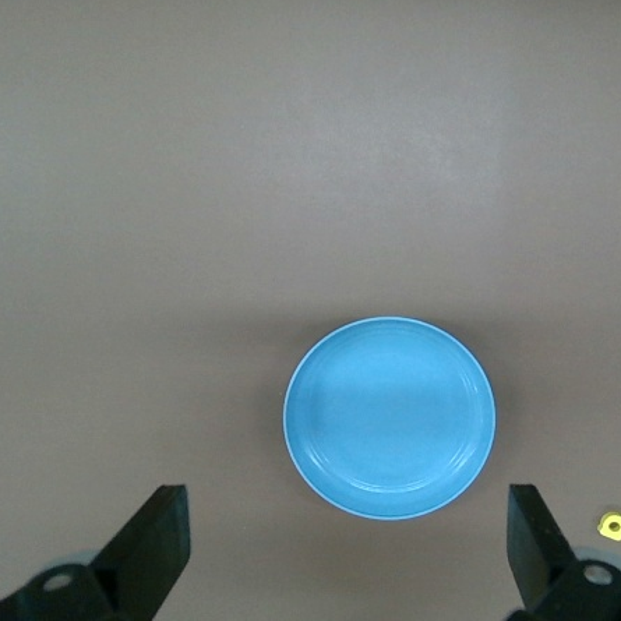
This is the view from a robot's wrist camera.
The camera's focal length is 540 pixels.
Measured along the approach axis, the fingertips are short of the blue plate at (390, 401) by 35cm.
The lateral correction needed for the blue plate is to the right.
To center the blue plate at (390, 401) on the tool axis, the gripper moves 2cm right and 7cm down.
